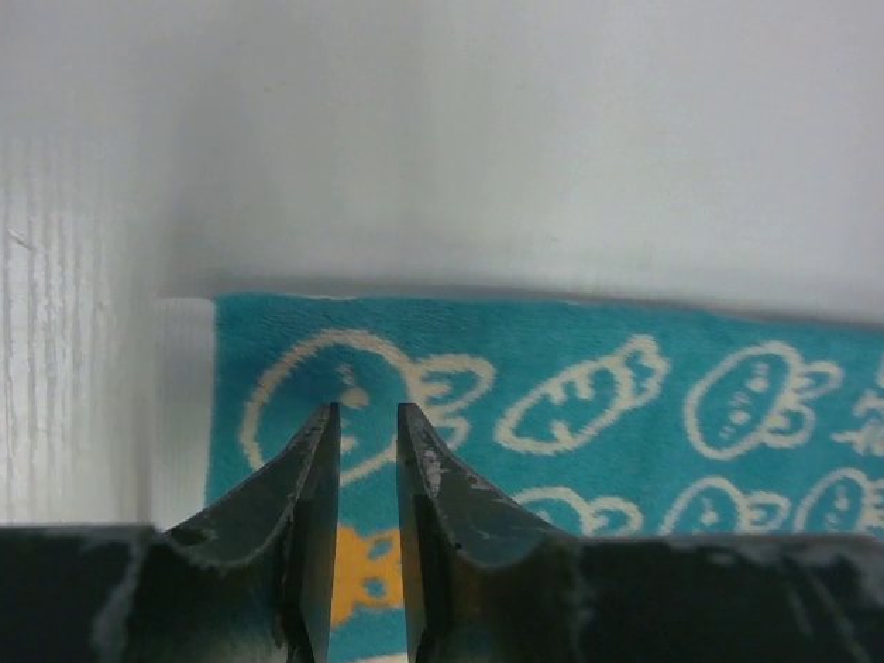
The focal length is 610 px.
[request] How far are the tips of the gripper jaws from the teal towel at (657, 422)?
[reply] 4.6 inches.
